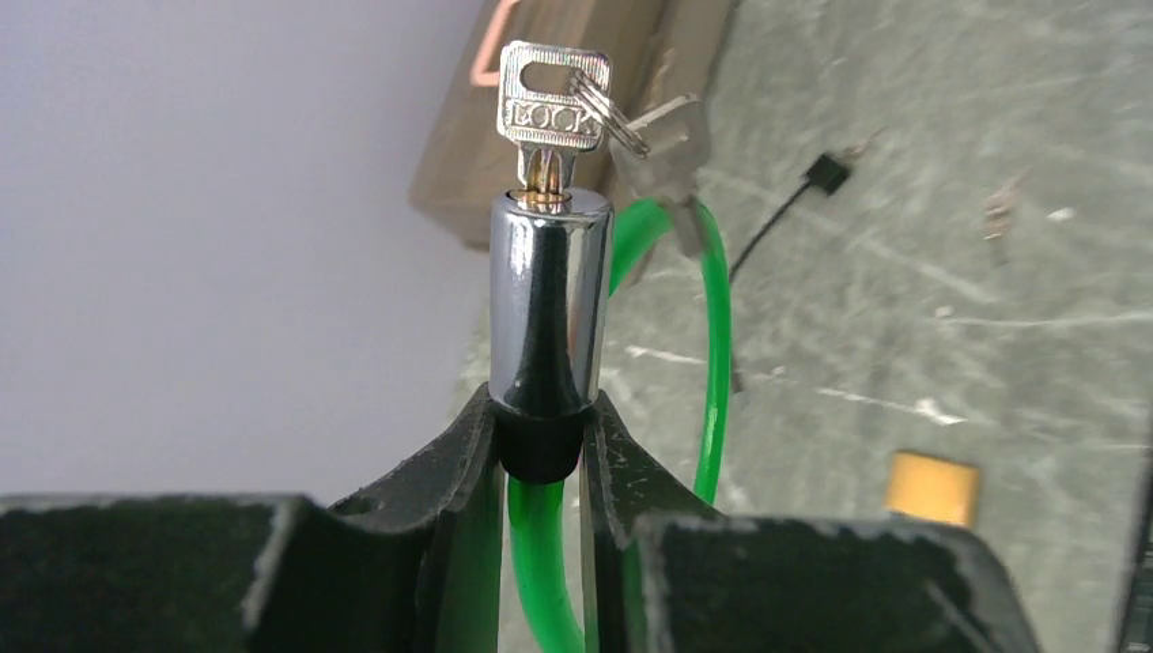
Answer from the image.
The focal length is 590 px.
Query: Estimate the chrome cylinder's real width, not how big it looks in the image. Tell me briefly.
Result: Around 2.2 cm across.
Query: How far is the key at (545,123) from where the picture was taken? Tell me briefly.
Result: 10.2 cm from the camera.
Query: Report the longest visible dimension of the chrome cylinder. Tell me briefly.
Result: 4.1 cm or so.
